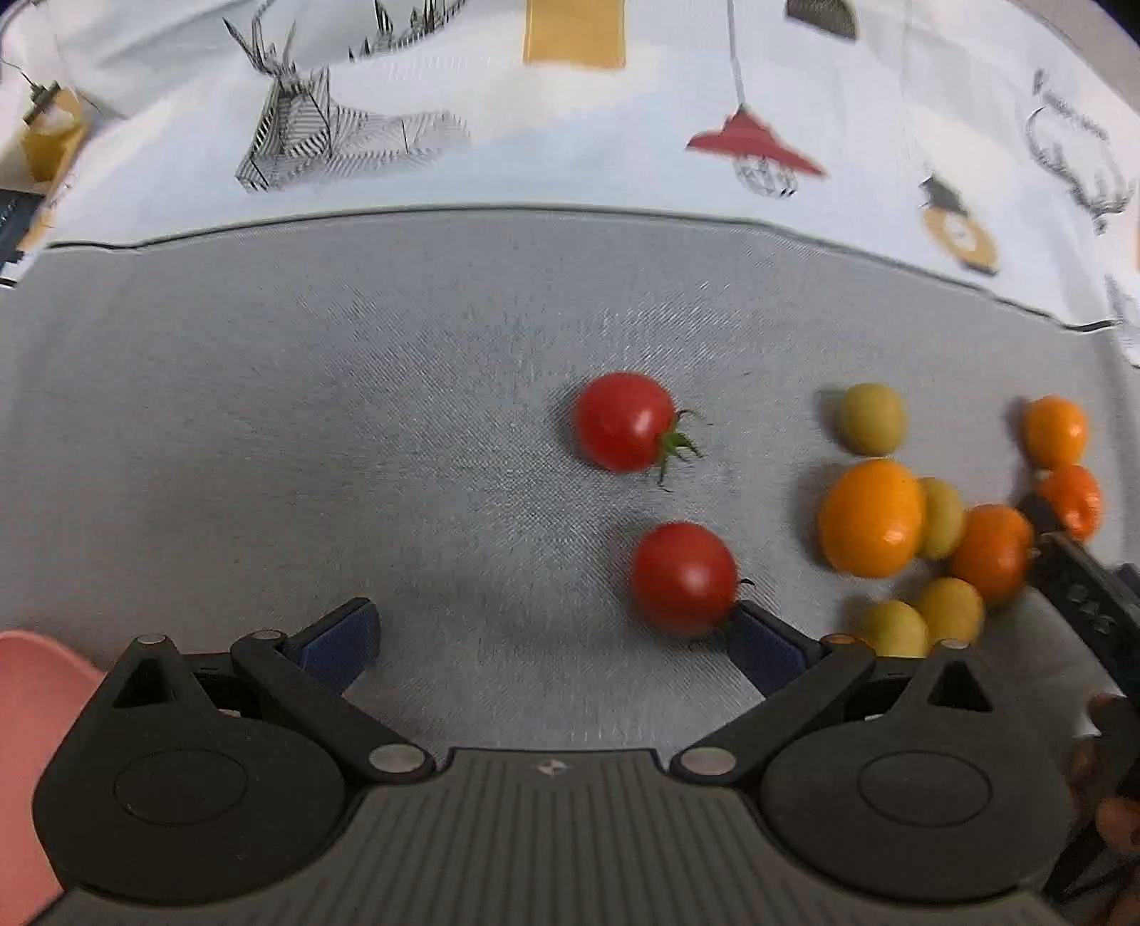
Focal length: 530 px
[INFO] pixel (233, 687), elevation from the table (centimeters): 7
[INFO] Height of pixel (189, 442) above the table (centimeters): 0
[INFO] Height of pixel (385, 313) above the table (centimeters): 0
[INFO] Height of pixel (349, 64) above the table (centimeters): 2
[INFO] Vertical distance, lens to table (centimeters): 16
